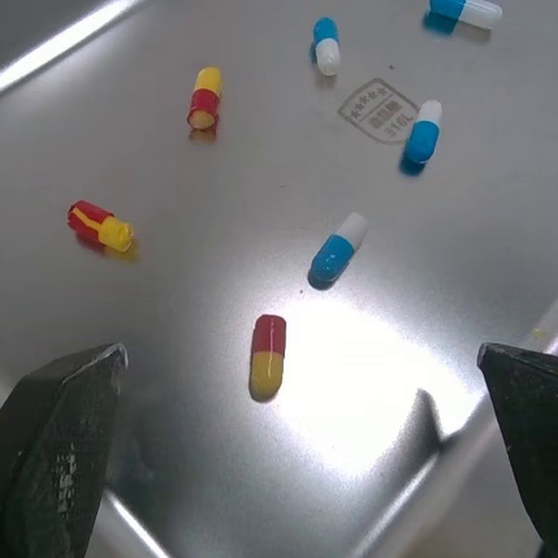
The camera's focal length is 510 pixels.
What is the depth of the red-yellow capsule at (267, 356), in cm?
12.6
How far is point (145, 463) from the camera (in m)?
0.115
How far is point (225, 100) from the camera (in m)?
0.158
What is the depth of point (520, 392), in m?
0.087
